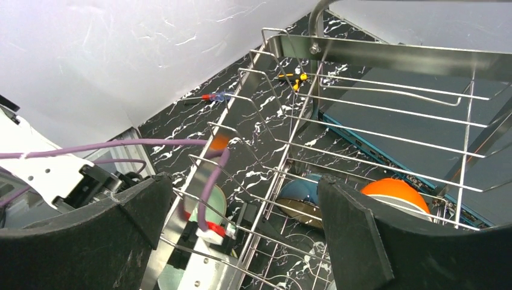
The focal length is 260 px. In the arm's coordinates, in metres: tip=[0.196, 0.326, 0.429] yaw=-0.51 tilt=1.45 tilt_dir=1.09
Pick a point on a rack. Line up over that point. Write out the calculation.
Rack: pixel (310, 51)
Going straight down, the gripper lands at: (304, 274)
Error right in the image ≈ 0.054 m
Error up in the image ≈ 0.162 m
Image right, in the arm's axes = (cos(yaw), sin(yaw)) = (cos(-0.51), sin(-0.51)) = (0.873, -0.488)
Image up, in the arm's axes = (-sin(yaw), cos(yaw)) = (0.488, 0.873)
Move = error right × image right + error up × image up = 0.054 × (0.873, -0.488) + 0.162 × (0.488, 0.873) = (0.126, 0.115) m
Target = tip + move = (0.196, 0.326) + (0.126, 0.115) = (0.322, 0.441) m
Length of the move = √(0.126² + 0.115²) = 0.171 m
Lined up before moving (within 0.02 m)? 0.171 ≥ 0.02, so no
